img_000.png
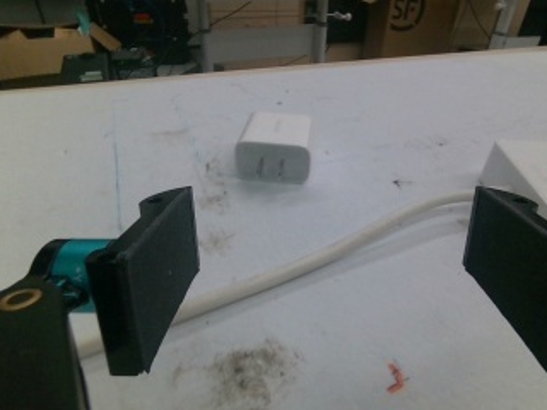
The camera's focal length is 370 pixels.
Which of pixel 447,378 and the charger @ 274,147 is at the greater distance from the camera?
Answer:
the charger @ 274,147
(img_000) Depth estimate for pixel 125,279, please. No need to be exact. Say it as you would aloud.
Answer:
seven centimetres
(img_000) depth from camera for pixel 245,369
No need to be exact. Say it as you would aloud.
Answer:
fourteen centimetres
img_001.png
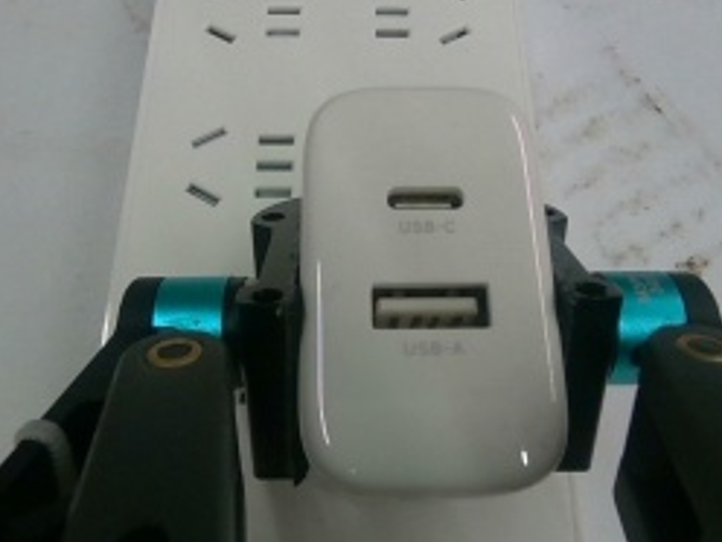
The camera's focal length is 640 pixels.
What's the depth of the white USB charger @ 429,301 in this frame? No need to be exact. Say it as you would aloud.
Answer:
nine centimetres
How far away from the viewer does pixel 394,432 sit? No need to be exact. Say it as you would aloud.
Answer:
eight centimetres
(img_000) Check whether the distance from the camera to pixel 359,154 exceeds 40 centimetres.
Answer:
no
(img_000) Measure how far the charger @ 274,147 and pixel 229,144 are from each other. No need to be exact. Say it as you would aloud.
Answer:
seven centimetres
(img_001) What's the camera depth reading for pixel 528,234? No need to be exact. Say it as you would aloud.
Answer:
nine centimetres
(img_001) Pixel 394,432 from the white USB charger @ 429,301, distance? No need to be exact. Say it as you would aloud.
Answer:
two centimetres
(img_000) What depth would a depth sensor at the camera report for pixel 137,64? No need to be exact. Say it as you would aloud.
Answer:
one hundred fifty-eight centimetres
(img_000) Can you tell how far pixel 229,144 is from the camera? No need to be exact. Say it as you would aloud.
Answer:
twenty-nine centimetres
